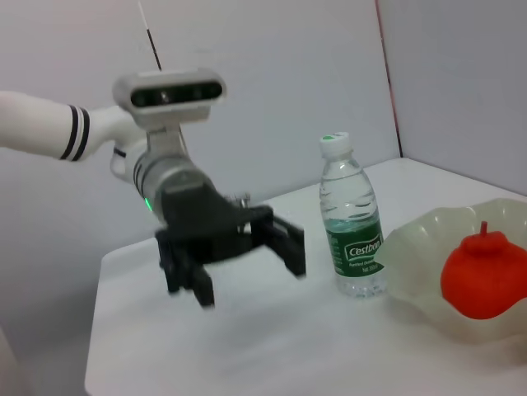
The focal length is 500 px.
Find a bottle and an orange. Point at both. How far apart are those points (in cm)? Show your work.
Bottle: at (352, 219), depth ≈ 51.5 cm
Orange: at (487, 277), depth ≈ 44.3 cm
Gap in the image plane ≈ 11.7 cm
Depth gap = 51.5 - 44.3 = 7.2 cm
Total distance = sqrt(gap in the image plane^2 + depth gap^2) = sqrt(11.7^2 + 7.2^2) = 13.7 cm
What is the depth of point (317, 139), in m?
0.966
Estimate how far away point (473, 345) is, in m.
0.439
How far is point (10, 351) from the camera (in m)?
0.934
